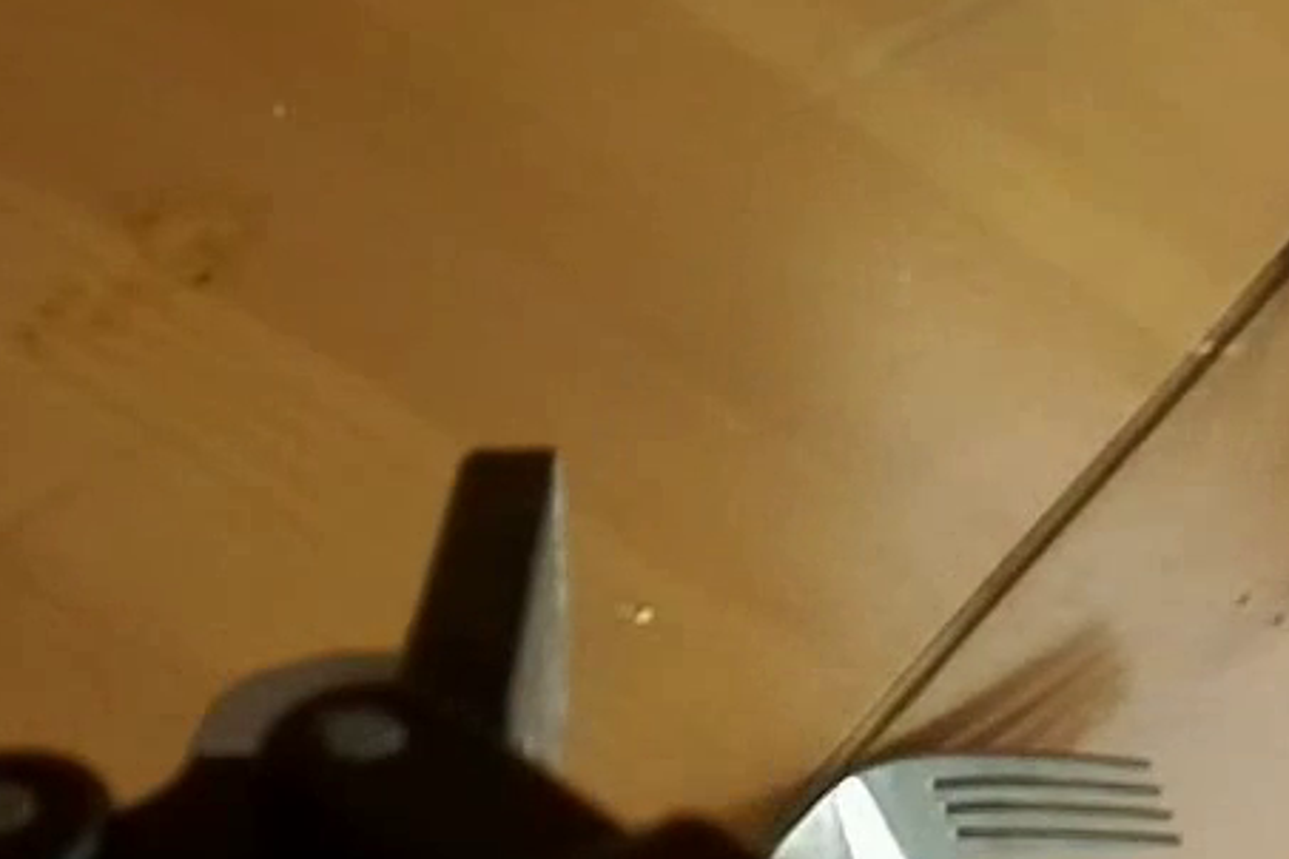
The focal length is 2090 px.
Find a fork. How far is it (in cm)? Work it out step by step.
Position in the image: (1000, 814)
Edge pixels: (787, 834), (1162, 788)
Apparent span = √((1162 − 787)² + (834 − 788)²) = 378 px
Actual span ≈ 6.1 cm
Distance from the camera = focal length × actual span ÷ apparent span = 2090 × 6.1 ÷ 378 = 33.7 cm
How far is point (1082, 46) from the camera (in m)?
0.291
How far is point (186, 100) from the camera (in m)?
0.294
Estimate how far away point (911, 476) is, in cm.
31.7
